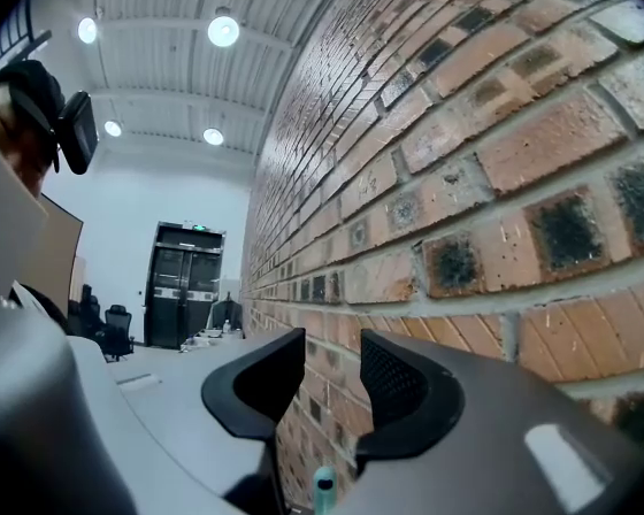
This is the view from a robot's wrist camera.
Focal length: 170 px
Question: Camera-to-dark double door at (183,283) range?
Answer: ~385.9 cm.

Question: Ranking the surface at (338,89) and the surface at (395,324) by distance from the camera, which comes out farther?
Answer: The surface at (338,89).

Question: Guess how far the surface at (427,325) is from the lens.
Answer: ~12.7 cm.

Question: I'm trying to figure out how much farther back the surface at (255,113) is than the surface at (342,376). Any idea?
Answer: ~327.6 cm.

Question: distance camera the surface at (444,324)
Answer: ~11.3 cm.

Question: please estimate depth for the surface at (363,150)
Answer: ~22.2 cm.

